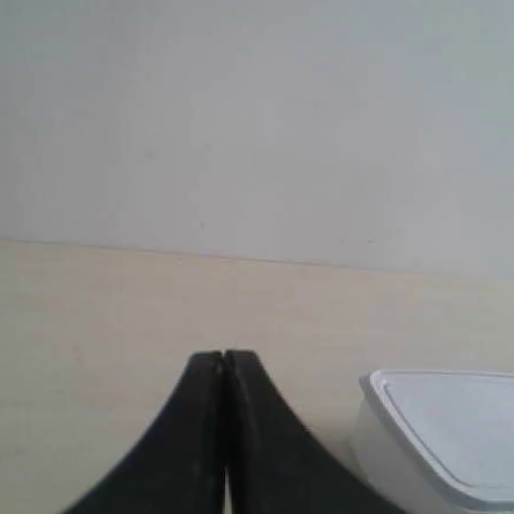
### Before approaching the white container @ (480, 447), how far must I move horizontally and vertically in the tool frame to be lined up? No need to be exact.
It's 7 in to the right and 8 in down in the gripper's frame.

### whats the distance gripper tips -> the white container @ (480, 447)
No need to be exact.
13 in in a straight line.

